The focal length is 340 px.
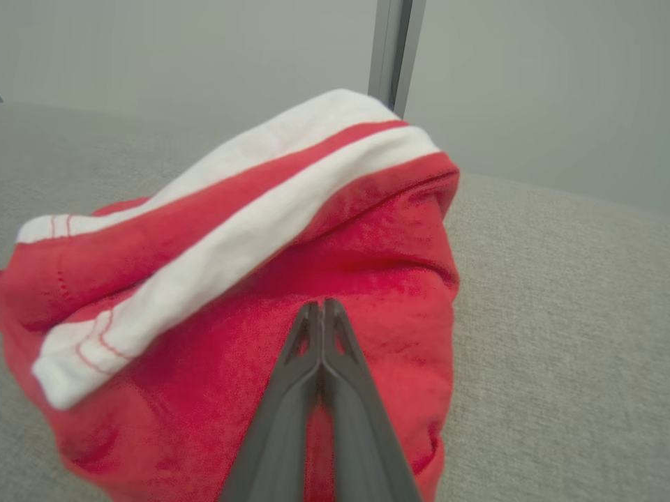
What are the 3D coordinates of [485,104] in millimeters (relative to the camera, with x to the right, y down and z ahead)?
(230, -225, 561)

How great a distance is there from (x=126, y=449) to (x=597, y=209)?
0.342 m

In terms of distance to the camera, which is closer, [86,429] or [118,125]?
[86,429]

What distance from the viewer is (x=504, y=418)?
0.414 ft

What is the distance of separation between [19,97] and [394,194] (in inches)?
44.37

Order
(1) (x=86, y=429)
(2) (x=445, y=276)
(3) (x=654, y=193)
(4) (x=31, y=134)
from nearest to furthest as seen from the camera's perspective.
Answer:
(1) (x=86, y=429) < (2) (x=445, y=276) < (4) (x=31, y=134) < (3) (x=654, y=193)

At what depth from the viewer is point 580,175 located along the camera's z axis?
0.578m

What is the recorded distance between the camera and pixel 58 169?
252 millimetres

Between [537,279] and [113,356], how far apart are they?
0.200m

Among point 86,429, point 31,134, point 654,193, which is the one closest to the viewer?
point 86,429

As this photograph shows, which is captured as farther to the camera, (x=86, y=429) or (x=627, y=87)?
(x=627, y=87)

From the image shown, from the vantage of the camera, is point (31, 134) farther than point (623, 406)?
Yes

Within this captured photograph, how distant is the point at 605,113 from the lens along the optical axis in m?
0.520

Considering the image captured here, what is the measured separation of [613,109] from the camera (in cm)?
51.4

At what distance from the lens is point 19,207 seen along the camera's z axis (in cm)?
20.9

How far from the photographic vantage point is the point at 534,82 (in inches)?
20.69

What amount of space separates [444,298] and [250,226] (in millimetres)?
68

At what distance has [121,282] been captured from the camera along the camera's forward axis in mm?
95

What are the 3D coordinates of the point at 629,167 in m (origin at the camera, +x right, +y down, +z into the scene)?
(0.448, -0.127, 0.549)

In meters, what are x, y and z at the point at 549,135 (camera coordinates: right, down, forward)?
(0.328, -0.177, 0.559)

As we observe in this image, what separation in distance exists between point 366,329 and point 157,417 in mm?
63

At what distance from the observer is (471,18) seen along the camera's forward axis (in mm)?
504

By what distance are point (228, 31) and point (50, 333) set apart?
2.175 feet
